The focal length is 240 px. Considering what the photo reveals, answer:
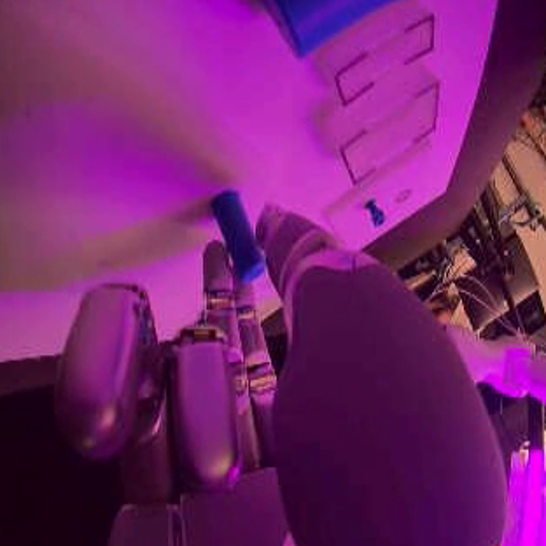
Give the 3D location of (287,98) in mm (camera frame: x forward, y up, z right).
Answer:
(103, 66, 5)

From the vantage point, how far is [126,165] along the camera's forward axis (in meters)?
0.09

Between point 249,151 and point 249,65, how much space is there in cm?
3.9

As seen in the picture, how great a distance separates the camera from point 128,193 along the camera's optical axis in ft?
0.33

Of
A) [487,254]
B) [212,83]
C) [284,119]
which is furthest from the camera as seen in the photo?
[487,254]

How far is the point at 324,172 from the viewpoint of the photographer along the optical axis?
6.29 inches

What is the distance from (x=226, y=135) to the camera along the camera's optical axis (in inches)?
4.19

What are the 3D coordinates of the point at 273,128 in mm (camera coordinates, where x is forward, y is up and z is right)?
(115, 59, -1)

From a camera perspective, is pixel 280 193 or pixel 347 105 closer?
pixel 347 105

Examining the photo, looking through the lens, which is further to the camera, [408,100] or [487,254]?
[487,254]

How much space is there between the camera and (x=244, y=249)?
0.12m

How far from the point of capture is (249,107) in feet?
0.33

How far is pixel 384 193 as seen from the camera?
21.3 cm

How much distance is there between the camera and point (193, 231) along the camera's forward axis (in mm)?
148

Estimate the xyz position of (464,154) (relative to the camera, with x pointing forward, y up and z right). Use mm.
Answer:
(213, 123, 217)

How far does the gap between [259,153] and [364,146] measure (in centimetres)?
6.0

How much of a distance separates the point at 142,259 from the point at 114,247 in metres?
0.02

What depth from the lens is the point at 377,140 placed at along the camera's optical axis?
12.8 cm

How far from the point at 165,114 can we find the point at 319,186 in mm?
115

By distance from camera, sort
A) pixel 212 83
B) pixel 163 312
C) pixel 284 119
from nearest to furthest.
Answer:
pixel 212 83 → pixel 284 119 → pixel 163 312

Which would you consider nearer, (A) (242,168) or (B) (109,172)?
(B) (109,172)

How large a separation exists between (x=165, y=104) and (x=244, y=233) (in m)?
0.06

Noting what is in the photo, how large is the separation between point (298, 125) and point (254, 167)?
0.03 metres
